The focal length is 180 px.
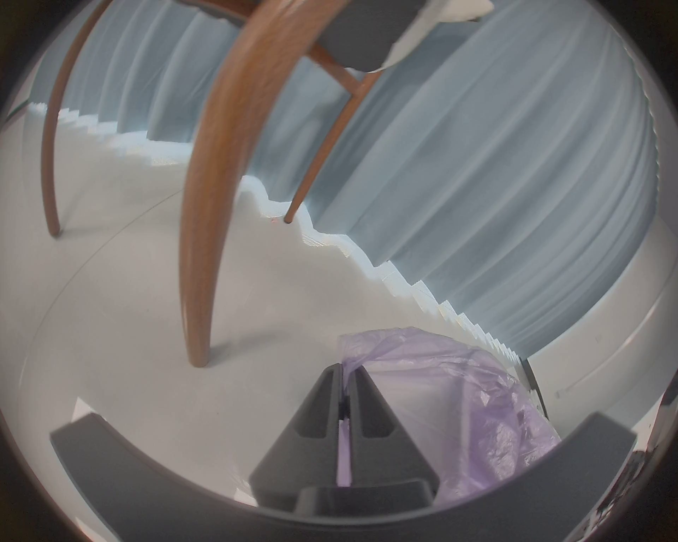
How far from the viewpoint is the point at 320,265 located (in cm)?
48.4

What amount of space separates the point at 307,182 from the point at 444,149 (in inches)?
14.91

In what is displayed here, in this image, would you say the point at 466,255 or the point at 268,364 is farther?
the point at 466,255

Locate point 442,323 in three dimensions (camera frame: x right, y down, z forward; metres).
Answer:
(0.440, 0.221, 0.705)

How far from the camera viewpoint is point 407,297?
665mm

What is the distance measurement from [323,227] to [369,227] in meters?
0.149

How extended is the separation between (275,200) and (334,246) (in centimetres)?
22.9

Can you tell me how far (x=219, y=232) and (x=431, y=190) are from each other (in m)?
0.511

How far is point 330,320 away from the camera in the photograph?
0.382 metres

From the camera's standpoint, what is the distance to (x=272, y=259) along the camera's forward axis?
0.393 m

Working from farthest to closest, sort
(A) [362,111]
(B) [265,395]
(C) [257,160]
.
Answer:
(C) [257,160] → (A) [362,111] → (B) [265,395]

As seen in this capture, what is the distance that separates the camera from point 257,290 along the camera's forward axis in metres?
0.323

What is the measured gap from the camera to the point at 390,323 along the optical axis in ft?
1.634

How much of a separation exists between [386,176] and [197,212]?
519mm

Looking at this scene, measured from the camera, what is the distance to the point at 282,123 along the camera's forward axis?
395mm

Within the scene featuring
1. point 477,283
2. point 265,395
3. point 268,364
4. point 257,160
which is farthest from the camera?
point 477,283

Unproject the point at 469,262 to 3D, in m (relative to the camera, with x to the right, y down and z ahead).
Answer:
(0.509, -0.035, 0.626)

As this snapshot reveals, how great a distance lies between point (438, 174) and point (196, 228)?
535 millimetres

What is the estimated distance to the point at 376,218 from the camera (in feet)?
1.817

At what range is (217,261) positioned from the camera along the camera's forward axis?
97 mm

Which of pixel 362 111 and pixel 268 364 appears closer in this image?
pixel 268 364

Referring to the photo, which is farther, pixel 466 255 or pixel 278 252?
pixel 466 255

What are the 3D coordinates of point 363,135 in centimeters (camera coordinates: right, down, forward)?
(6.2, -34.2, 39.3)
